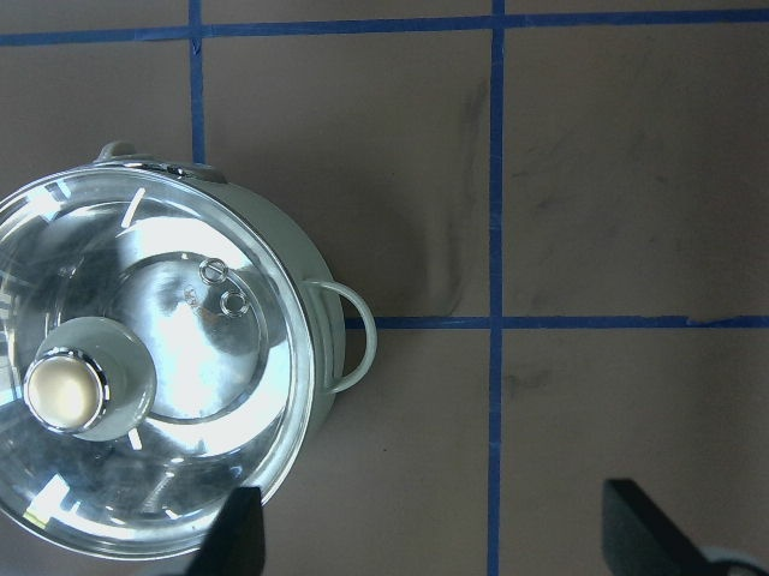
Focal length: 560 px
### left shift needed to align gripper with the lid seen at x=126, y=264? Answer yes or no.
Yes

### Advance the TCP 40 centimetres along its approach direction: would it remain short of the lid seen at x=126, y=264? Answer yes or no.
No

### Find how much the lid seen at x=126, y=264 is above or below the end effector axis, per the wrist camera. In cm, please. A rough figure will do. Spell it out.
Five centimetres up

